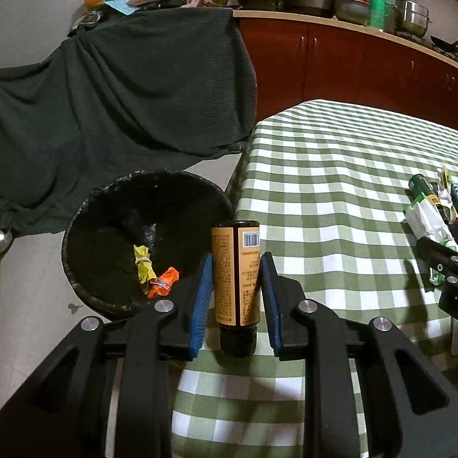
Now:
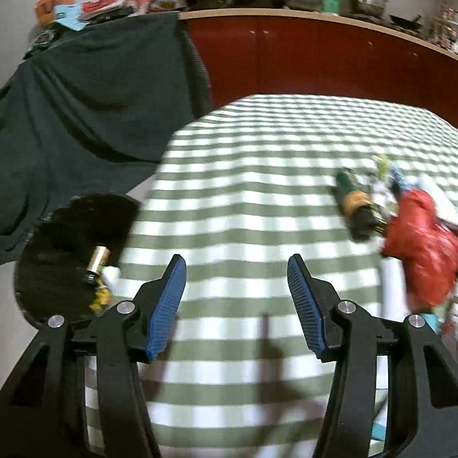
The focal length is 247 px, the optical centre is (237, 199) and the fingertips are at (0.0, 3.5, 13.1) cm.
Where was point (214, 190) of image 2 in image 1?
[309, 178]
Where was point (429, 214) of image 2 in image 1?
out of view
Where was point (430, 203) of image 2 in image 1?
out of view
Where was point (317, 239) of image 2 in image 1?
[401, 230]
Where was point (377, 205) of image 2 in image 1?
[446, 207]
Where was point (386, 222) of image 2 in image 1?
[451, 223]
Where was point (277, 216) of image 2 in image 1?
[369, 207]
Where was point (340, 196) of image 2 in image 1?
[416, 196]
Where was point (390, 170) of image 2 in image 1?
[450, 181]
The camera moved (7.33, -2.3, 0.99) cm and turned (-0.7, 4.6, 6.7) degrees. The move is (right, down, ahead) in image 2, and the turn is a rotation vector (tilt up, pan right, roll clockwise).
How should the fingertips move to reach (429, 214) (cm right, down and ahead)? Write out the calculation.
Match in image 1: out of view, so can't triangulate
Estimated depth ≈ 15.1 cm
Right of the camera ≈ 15.1 cm
Down from the camera ≈ 1.2 cm
Offset = (right, down, depth) - fingertips = (15.1, 1.2, 15.1) - (0.0, 3.5, 13.1) = (15.1, -2.3, 2.0) cm
Between the fingers? no
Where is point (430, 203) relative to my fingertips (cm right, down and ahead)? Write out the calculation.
Match in image 1: out of view, so can't triangulate
Estimated depth ≈ 15.7 cm
Right of the camera ≈ 15.8 cm
Down from the camera ≈ 0.3 cm
Offset = (right, down, depth) - fingertips = (15.8, 0.3, 15.7) - (0.0, 3.5, 13.1) = (15.8, -3.2, 2.6) cm
Between the fingers? no
